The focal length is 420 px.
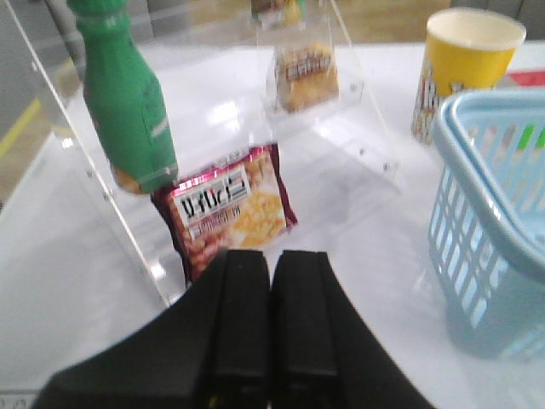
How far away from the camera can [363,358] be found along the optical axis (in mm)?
76

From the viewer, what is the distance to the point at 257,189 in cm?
44.3

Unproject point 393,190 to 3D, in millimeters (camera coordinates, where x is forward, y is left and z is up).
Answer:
(571, -165, -7)

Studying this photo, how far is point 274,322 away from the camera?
9.1 centimetres

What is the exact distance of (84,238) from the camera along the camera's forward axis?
519 mm

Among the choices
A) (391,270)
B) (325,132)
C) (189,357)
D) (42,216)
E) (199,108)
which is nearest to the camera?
(189,357)

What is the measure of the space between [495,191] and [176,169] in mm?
283

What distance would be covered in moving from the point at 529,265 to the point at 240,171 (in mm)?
259

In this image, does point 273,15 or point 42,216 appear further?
point 42,216

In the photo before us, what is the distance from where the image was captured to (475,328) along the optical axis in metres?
0.389

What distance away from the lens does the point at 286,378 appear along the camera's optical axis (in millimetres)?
72

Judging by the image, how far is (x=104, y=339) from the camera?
422 mm

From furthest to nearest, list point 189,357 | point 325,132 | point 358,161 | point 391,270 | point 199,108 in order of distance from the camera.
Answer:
point 199,108
point 325,132
point 358,161
point 391,270
point 189,357

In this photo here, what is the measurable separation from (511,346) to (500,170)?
18.3 cm

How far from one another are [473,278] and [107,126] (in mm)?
351

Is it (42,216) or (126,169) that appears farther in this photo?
(42,216)

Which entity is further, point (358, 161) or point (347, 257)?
point (358, 161)

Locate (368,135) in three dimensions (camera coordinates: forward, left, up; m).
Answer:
(0.664, -0.151, 0.080)

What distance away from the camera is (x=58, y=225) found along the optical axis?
53.5 cm

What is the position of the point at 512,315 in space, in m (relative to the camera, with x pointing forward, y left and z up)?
(0.330, -0.187, -0.102)

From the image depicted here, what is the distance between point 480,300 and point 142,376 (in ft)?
1.218

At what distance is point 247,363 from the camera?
7.4 centimetres

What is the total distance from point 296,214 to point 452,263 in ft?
0.638
